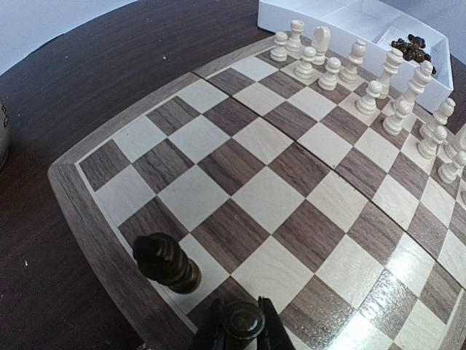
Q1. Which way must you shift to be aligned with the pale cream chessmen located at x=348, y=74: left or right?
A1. right

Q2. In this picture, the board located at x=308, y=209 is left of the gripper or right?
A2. right

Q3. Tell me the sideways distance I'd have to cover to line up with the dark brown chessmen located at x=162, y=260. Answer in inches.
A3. left by 0.9 inches

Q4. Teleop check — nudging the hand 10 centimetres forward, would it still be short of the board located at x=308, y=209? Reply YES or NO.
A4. NO

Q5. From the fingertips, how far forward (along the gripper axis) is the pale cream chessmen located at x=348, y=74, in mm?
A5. 152 millimetres

